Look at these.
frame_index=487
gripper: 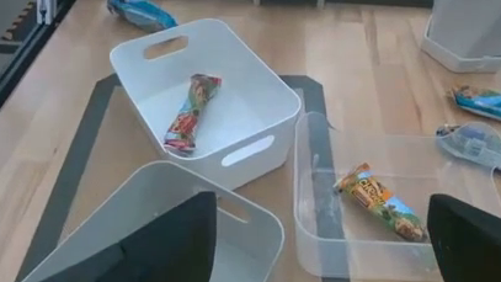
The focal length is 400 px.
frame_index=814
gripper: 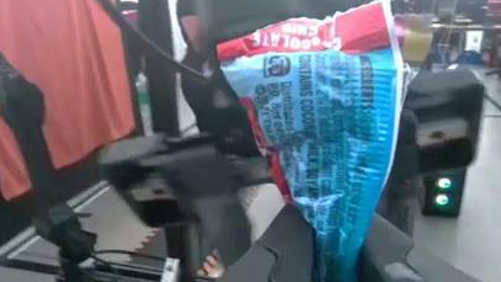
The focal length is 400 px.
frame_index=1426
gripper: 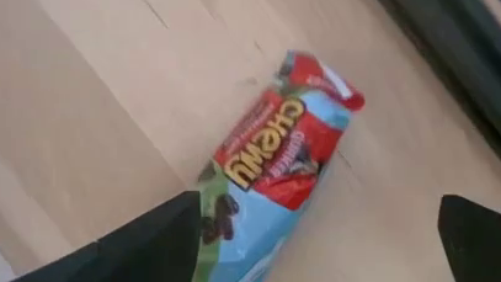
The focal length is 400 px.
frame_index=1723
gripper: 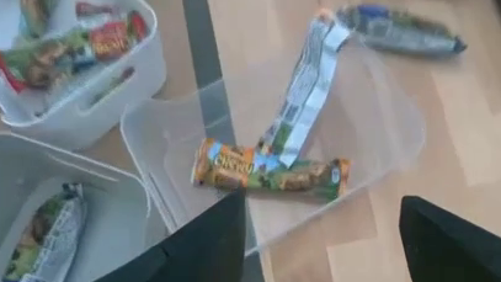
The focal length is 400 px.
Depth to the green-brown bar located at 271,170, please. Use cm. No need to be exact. 34 cm.
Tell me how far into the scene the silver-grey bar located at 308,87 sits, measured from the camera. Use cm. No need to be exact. 33 cm.
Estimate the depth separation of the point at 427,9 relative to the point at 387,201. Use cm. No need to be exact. 7 cm.
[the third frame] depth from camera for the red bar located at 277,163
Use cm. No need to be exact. 12 cm.
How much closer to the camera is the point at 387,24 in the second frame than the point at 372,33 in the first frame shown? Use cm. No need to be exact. 54 cm.
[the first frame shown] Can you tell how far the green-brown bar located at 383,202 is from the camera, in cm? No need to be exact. 39 cm.
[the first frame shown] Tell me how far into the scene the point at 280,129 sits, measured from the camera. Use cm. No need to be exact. 38 cm.
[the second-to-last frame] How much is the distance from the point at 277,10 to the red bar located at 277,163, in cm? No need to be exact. 6 cm.
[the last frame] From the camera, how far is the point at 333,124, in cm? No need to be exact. 38 cm.
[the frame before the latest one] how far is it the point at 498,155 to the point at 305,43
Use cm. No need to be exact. 8 cm.
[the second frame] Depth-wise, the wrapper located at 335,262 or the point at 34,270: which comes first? The wrapper located at 335,262.
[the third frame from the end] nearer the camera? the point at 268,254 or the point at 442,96 The point at 268,254.
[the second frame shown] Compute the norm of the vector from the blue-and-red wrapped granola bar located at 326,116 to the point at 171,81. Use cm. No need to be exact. 56 cm.
